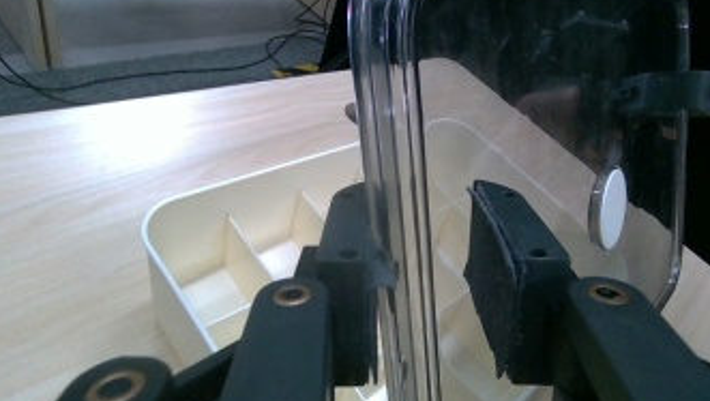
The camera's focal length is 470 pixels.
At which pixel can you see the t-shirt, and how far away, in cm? can't see any t-shirt
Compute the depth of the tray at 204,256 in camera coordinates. roughly 31.3cm
